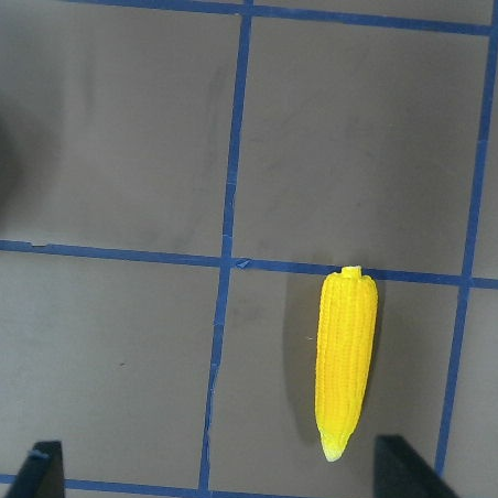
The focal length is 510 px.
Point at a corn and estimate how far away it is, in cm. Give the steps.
Location: (349, 296)
Opposite edges: (333, 461), (352, 267)
Size in pixels = √((352 − 333)² + (461 − 267)²) = 195 px
Actual size ≈ 18.5 cm
Distance = focal length × actual size ÷ size in pixels = 510 × 18.5 ÷ 195 = 48.4 cm
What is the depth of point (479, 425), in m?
0.51
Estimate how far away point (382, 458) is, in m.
0.14
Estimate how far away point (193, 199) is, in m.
0.49
